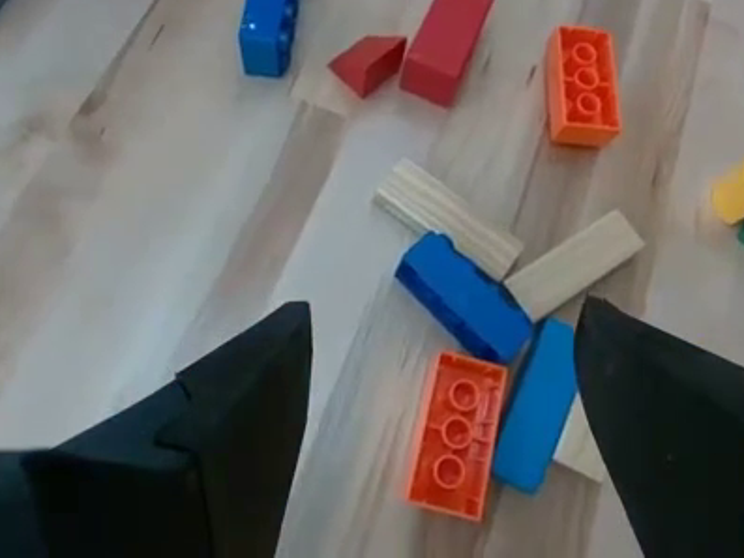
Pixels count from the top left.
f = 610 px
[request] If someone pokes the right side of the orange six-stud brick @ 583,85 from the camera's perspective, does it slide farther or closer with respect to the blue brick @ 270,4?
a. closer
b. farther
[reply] a
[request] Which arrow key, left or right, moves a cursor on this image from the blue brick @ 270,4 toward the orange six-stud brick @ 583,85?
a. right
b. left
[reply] a
